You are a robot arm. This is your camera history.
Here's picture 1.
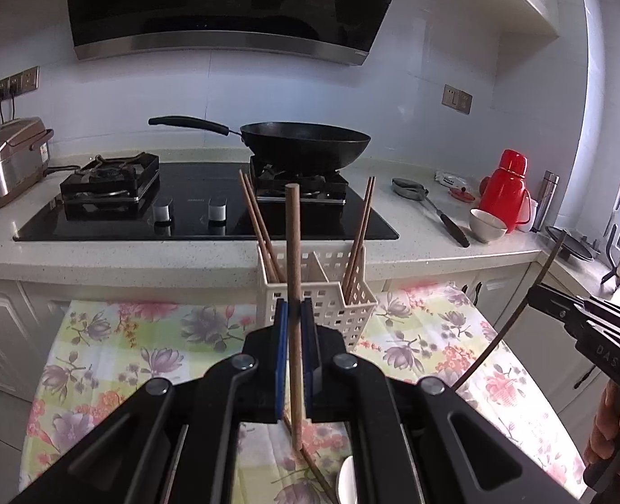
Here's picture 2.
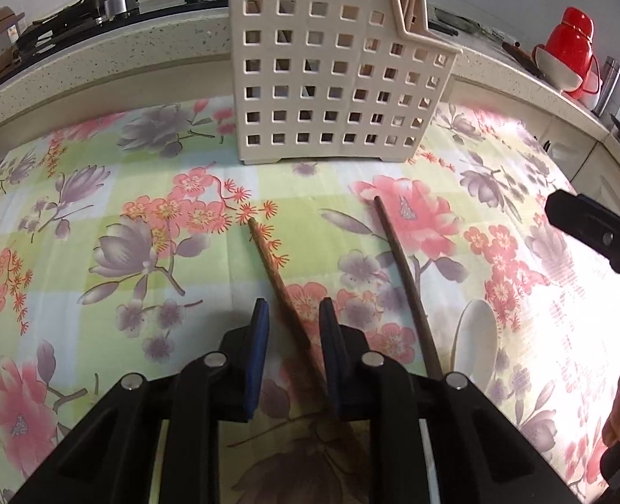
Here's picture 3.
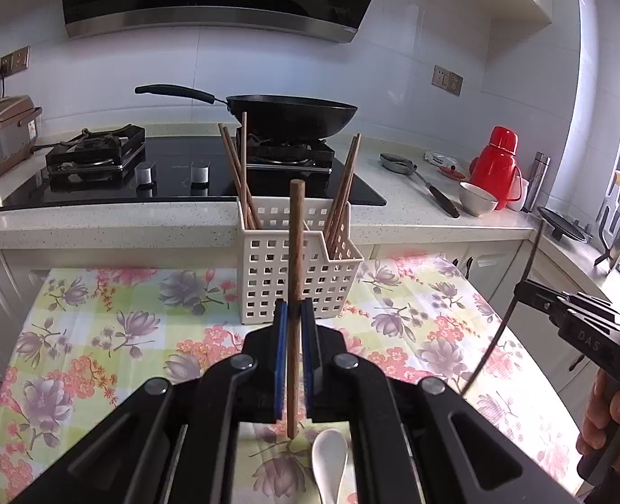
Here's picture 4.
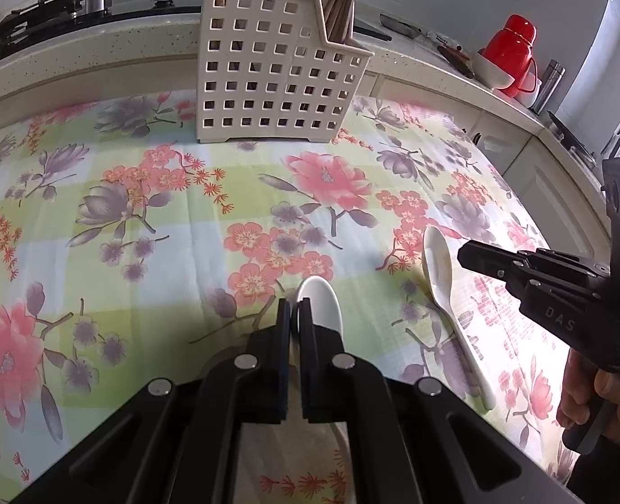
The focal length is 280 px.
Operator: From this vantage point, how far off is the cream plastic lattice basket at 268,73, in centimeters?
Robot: 18.6 cm.
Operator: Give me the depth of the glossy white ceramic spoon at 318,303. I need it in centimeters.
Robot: 14.6 cm.
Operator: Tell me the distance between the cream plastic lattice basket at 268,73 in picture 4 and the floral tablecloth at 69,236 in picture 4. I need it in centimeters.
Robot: 19.6 cm.
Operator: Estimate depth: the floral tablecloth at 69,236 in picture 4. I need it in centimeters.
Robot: 14.2 cm.
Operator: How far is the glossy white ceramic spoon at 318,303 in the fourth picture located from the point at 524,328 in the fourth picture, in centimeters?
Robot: 22.8 cm.
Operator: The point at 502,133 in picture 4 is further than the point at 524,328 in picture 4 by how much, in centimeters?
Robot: 32.8 cm.
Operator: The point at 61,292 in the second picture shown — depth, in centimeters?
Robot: 11.9 cm.
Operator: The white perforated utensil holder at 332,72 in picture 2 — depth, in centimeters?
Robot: 13.9 cm.
